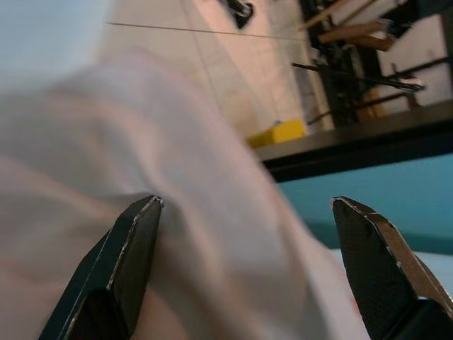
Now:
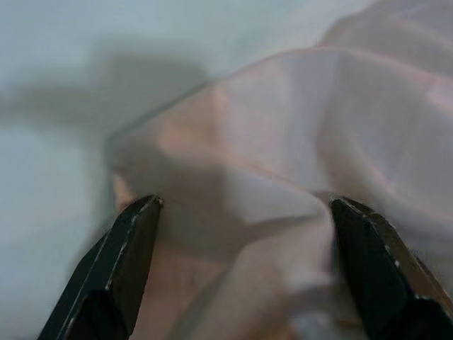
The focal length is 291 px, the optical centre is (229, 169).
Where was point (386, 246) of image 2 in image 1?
on the gripper
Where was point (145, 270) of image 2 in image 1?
on the gripper
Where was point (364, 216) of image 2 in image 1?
on the gripper
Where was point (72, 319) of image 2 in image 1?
on the gripper
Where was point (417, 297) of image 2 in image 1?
on the gripper
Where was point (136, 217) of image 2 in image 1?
on the gripper
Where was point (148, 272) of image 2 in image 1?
on the gripper
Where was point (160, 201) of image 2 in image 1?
on the gripper
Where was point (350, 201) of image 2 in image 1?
on the gripper
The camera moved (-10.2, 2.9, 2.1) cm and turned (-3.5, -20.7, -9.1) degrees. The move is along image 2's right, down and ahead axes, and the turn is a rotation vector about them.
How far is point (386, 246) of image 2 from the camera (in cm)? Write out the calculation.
Same point in image 1: it moves with the camera, so can't triangulate
Depth by eye ≈ 7.4 cm
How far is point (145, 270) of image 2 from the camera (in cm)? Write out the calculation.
Same point in image 1: it moves with the camera, so can't triangulate
Depth by eye ≈ 8.9 cm
